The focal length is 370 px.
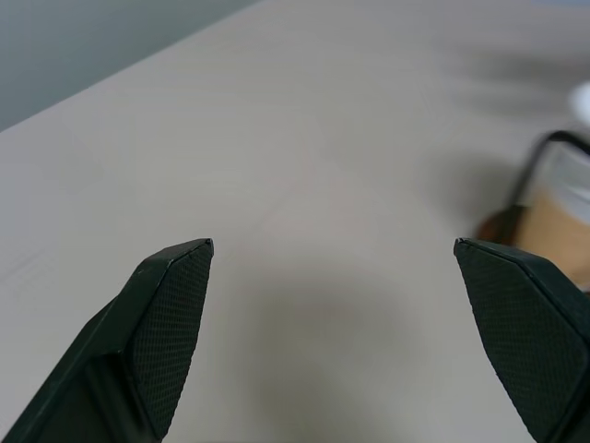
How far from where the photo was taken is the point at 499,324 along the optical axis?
3.19 inches

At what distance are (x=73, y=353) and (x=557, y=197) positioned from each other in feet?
0.844

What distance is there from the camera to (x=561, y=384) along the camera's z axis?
6.1cm

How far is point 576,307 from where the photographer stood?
0.062 m

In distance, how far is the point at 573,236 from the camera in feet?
0.707

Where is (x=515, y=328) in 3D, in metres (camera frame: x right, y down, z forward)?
(0.045, 0.022, 0.074)

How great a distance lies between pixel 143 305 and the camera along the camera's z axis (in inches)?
2.52

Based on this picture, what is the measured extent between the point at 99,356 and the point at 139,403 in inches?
0.48

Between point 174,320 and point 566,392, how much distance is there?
7.2 cm

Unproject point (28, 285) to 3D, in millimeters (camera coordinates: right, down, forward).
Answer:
(-237, 55, 316)

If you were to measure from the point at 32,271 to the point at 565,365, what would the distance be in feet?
1.276

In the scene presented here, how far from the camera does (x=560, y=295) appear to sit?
0.212 ft

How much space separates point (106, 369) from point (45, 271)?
331 mm

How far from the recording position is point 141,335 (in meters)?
0.062

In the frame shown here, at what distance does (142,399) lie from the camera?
0.062 m

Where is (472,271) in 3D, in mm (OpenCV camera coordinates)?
(46, 12, 94)

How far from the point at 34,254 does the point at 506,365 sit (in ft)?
1.283

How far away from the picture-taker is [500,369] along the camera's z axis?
0.081 metres
